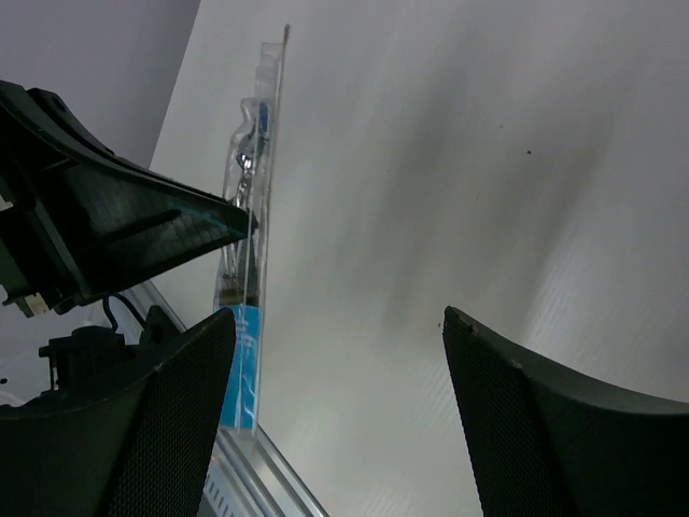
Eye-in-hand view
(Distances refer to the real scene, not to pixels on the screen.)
est. distance the spot at (524, 233) to the spot at (383, 182) ... 127mm.
the spot at (512, 389) distance to camera ... 89mm.
deeper of the spot at (536, 126) and the spot at (573, 449) ... The spot at (536, 126).
lens-to-spot at (383, 182) distance ... 361mm.
camera range to the spot at (524, 233) ... 282mm.
the spot at (111, 163) vs the spot at (685, 95) closest ... The spot at (111, 163).
the spot at (111, 163) → the spot at (536, 126) length ... 259mm.
